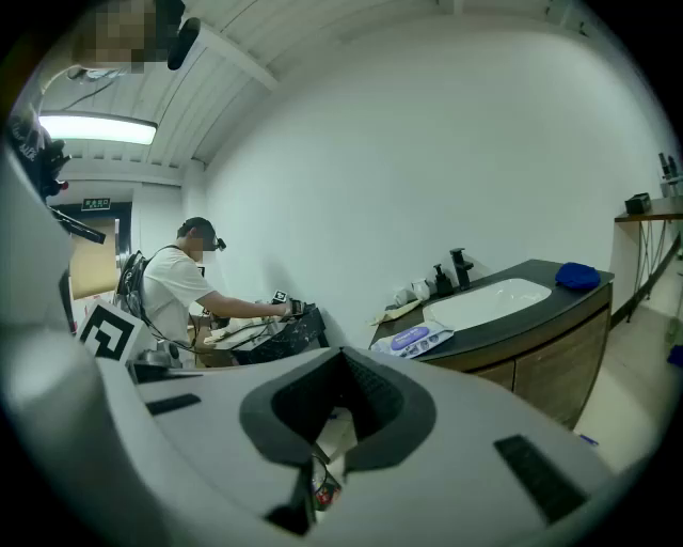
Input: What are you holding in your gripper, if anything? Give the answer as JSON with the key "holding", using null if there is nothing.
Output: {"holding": null}
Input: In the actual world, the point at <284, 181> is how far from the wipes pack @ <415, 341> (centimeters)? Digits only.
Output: 115.0
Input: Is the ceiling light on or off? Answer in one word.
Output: On
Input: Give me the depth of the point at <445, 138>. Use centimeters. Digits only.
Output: 57.7
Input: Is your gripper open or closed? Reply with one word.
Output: Open
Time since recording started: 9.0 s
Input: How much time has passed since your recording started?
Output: 9.0 s have passed since the recording started.
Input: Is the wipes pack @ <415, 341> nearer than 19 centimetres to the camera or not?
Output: No
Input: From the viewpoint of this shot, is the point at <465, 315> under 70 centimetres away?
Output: Yes
